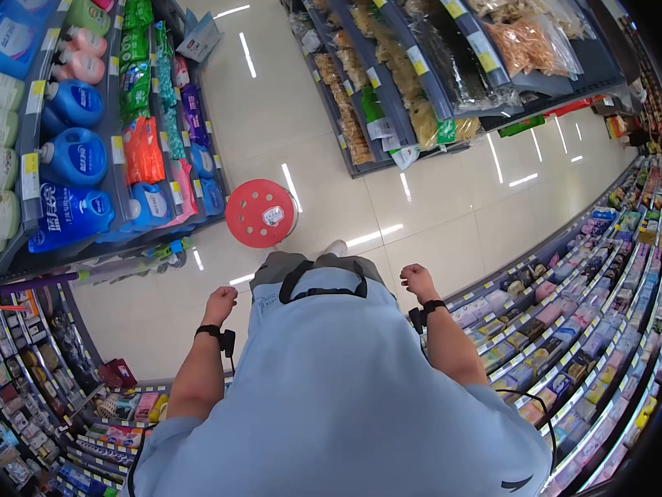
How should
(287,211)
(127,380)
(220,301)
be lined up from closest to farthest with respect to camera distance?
(220,301)
(287,211)
(127,380)

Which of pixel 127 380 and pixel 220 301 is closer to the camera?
pixel 220 301

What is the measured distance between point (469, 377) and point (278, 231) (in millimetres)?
964

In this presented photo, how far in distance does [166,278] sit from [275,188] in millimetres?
1316

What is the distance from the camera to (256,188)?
3.547ft

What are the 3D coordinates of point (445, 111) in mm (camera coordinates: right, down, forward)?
(300, -342, 532)

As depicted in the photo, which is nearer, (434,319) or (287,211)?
(434,319)

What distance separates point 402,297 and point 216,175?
1.42 metres

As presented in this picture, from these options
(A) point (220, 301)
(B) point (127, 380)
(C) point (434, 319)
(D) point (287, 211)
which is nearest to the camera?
(C) point (434, 319)

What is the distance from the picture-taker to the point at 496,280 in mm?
1660

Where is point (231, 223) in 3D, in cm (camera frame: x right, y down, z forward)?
(-44.1, -11.1, 107.0)

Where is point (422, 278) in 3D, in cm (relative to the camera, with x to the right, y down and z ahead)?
(25.1, 8.3, 66.7)

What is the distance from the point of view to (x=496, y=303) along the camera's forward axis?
149.5 centimetres

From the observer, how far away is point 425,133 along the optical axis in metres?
0.73

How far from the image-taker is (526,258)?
1701mm

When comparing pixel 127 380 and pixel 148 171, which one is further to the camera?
pixel 127 380

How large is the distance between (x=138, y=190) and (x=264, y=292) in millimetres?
494

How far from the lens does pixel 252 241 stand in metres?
1.12

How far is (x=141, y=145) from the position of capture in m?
0.63

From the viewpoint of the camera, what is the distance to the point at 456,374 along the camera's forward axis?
0.39m

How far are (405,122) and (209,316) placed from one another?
2.846 feet

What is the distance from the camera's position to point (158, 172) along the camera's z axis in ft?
2.22

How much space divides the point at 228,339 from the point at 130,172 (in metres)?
0.60
